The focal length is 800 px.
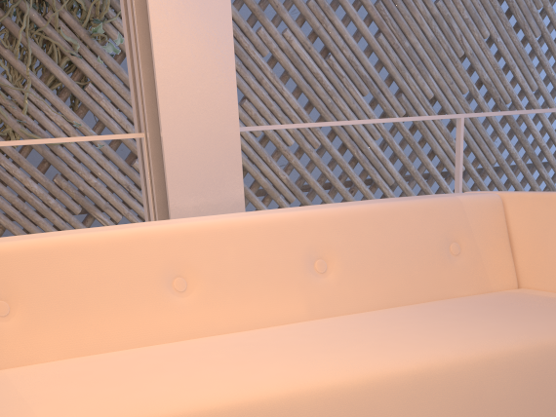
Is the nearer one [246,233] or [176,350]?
[176,350]

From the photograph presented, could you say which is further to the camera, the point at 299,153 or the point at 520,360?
the point at 299,153

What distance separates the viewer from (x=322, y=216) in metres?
1.26

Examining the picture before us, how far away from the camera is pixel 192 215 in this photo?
1.56 metres

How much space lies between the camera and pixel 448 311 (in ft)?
3.74

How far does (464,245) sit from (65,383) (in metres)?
0.73

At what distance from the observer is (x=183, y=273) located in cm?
115

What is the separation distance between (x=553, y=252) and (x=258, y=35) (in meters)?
2.33

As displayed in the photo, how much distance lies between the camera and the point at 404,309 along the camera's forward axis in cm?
119

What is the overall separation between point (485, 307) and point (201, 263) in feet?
1.31

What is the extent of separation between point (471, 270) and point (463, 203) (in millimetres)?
107

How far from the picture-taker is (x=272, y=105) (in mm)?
3498

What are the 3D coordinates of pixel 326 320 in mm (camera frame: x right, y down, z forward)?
(69, 152, 1153)

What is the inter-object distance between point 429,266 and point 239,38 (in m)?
2.25

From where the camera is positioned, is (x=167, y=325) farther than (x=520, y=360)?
Yes

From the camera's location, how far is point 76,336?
41.7 inches

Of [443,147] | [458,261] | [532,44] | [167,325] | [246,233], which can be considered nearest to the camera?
[167,325]

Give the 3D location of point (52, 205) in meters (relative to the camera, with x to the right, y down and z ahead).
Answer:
(-0.80, -0.01, 3.02)

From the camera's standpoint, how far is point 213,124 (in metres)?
1.58

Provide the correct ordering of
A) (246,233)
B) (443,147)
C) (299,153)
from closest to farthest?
(246,233) < (299,153) < (443,147)

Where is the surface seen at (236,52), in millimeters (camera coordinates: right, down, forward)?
(-159, -547, 3418)

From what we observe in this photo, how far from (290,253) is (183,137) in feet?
1.39

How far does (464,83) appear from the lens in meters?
4.04
